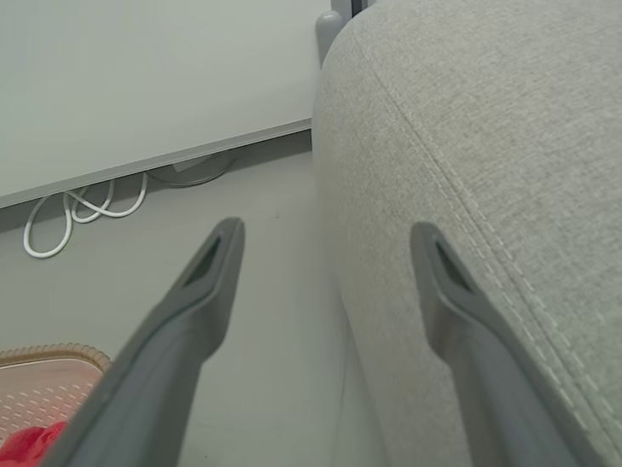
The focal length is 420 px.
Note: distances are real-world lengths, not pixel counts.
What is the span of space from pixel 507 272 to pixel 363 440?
346mm

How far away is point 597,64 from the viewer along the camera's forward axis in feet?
0.586

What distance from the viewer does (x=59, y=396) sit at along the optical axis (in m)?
0.393

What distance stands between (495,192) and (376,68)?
0.133 m

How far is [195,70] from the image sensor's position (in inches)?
22.58

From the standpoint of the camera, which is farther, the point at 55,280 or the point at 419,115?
the point at 55,280

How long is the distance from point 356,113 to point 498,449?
0.224m

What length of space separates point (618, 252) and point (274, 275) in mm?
477

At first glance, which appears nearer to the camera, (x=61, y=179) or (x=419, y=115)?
(x=419, y=115)

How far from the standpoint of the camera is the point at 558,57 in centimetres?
18.9

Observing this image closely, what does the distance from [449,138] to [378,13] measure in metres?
0.167

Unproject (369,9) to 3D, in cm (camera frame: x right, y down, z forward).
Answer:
(4.7, -17.9, 32.0)

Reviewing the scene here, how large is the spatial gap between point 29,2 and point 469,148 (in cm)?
53.7

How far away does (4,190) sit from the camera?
62.8 centimetres

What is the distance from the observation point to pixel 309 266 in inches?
22.81

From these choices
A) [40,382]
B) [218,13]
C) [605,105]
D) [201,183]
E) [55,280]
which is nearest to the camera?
[605,105]

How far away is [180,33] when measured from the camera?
1.750 feet

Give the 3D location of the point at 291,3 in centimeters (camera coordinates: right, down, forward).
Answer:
(-2.7, -30.8, 54.1)

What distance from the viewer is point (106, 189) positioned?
732 millimetres

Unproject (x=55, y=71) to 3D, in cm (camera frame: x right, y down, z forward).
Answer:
(-32.6, -20.7, 52.6)

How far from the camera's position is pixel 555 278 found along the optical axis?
0.132 meters

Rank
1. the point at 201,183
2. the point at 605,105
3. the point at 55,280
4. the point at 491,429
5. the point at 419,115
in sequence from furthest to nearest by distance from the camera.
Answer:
the point at 201,183
the point at 55,280
the point at 419,115
the point at 605,105
the point at 491,429

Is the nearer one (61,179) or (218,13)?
(218,13)
